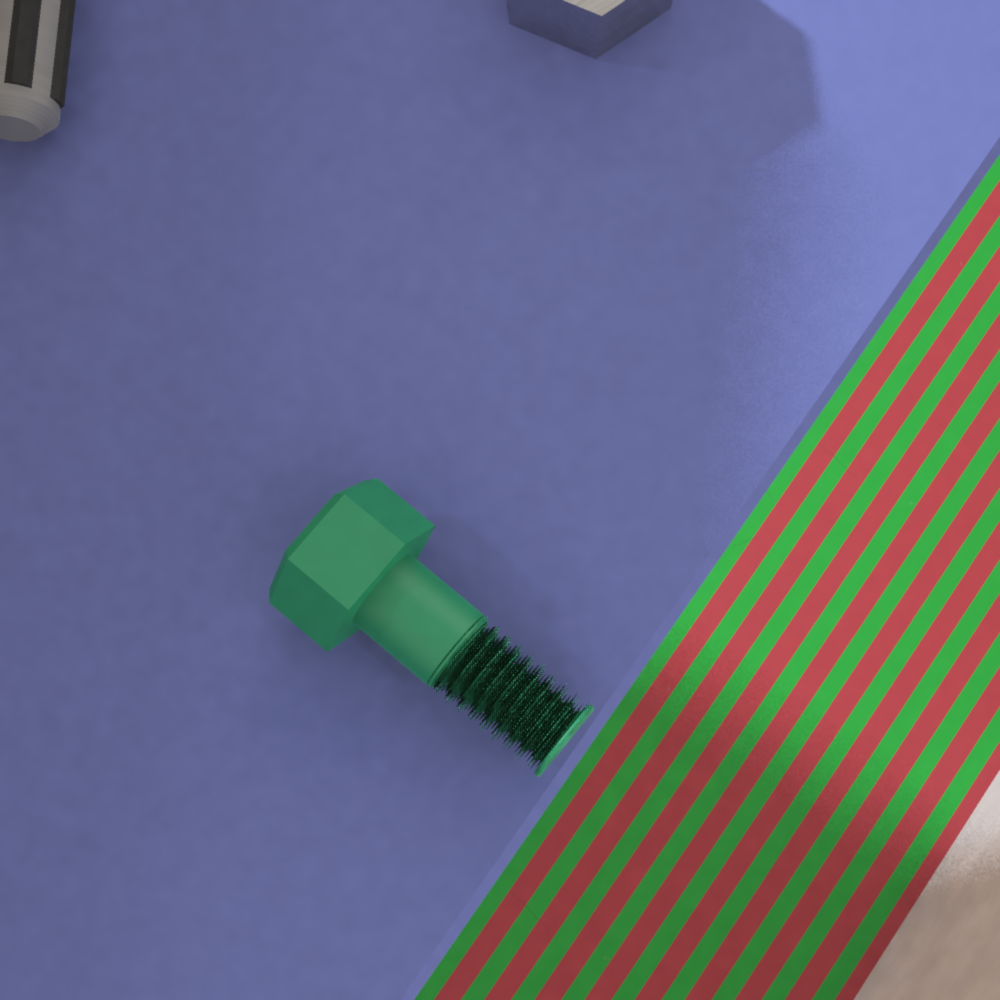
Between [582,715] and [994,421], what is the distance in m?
0.760

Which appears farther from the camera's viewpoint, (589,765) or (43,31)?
(589,765)

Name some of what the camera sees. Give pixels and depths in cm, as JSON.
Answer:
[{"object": "bolt", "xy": [415, 617], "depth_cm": 26.6}]

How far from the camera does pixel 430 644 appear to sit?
0.871ft

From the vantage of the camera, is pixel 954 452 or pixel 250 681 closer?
pixel 250 681

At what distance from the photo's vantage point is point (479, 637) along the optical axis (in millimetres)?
269

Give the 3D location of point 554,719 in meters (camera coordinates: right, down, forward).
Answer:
(0.009, 0.037, 0.265)

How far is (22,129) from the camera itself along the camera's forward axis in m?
0.296

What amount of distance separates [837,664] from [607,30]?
2.238ft

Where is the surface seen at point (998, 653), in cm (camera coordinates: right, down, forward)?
(29.4, 9.1, 93.4)

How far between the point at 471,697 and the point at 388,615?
20mm

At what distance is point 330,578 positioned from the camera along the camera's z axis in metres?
0.263

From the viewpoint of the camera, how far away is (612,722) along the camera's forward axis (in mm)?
924

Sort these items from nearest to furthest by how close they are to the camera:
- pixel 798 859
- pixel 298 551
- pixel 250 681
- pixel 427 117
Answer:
pixel 298 551 → pixel 250 681 → pixel 427 117 → pixel 798 859

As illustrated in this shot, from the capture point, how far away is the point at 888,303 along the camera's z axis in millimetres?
300

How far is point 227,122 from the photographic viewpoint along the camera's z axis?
0.306 m

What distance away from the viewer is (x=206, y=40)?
310 millimetres

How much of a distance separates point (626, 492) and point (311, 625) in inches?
2.50
